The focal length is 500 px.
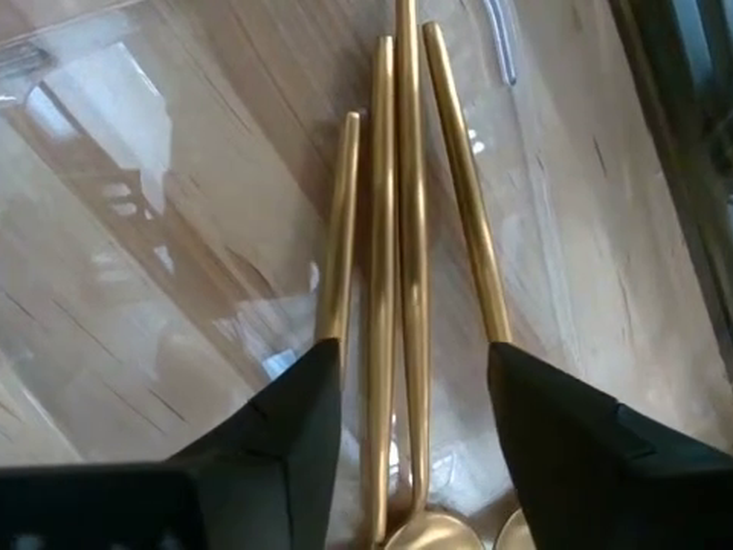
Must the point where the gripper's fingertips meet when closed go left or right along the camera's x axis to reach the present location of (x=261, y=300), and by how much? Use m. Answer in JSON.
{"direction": "left", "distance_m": 0.041}

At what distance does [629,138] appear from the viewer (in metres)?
0.136

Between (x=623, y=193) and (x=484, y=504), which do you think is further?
(x=484, y=504)

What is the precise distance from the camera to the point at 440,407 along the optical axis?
15.2cm

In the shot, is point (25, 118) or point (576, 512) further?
point (25, 118)

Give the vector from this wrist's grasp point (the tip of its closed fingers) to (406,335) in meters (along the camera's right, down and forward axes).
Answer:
(-0.002, -0.001, 0.031)

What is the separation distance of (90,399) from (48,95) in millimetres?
74

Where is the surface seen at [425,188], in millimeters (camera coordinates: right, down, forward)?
(15, -22, 126)

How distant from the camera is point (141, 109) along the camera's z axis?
10.8 cm

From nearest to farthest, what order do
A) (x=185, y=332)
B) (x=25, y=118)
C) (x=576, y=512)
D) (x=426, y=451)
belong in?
(x=576, y=512) < (x=25, y=118) < (x=185, y=332) < (x=426, y=451)

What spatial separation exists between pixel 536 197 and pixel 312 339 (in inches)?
2.89

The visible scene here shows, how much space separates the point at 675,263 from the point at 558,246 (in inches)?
1.80

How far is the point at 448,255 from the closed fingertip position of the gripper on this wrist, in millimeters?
37

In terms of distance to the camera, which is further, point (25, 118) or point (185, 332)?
point (185, 332)

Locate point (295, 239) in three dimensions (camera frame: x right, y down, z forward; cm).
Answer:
(-1.8, -0.9, 12.5)

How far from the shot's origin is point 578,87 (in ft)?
0.420

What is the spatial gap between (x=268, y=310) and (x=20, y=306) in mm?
57

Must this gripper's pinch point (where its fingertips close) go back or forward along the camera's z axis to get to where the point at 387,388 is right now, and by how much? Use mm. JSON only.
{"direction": "forward", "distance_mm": 34}

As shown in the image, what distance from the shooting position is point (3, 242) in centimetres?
11.1

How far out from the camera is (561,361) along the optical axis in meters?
0.156

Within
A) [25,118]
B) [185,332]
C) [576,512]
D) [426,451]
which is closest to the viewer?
[576,512]

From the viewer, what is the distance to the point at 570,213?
5.51 inches

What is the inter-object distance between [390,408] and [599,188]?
88 mm

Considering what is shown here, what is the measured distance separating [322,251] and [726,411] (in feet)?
0.548

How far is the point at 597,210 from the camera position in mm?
142

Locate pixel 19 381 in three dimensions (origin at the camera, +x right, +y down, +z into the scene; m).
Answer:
(-0.086, 0.026, 0.123)

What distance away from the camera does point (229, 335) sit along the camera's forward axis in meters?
0.130
